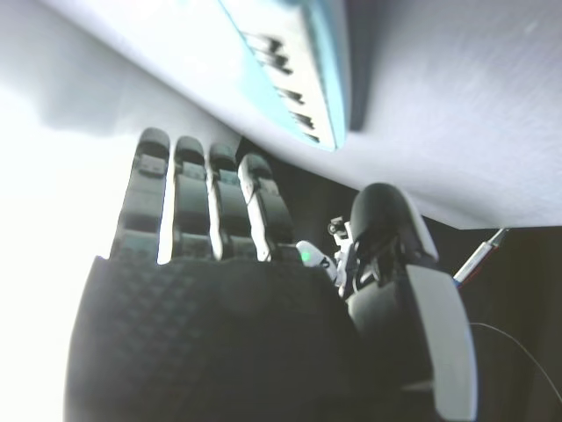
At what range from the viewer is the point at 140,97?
44.9cm

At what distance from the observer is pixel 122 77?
414 millimetres

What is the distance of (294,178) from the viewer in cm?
89.2

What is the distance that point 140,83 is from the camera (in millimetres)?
439

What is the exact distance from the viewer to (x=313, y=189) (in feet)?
2.884

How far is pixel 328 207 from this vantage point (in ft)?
2.841

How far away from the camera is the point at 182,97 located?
0.514 metres
